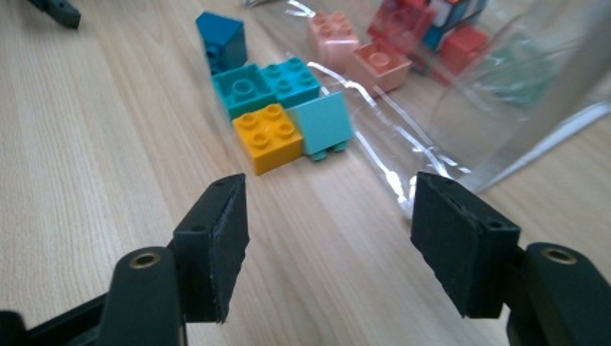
Pixel <404, 133> from the orange brick at <270, 137>, distance? Round it.
9 centimetres
Need to know the nearer one: pixel <467, 264> or the orange brick at <270, 137>.
pixel <467, 264>
When you look at this photo, can you tell me which of the two, pixel <476, 229> or pixel <430, 41>, is positioned farther away from the camera that took it?
pixel <430, 41>
please estimate depth for pixel <385, 51>
Round it.
22 centimetres
Pixel <389, 208> is how far from the camera? Round it.
18 centimetres
What is the depth value of pixel <404, 133>? Round it.
21 centimetres
What is the depth value of pixel <363, 170>? Round it.
19 centimetres
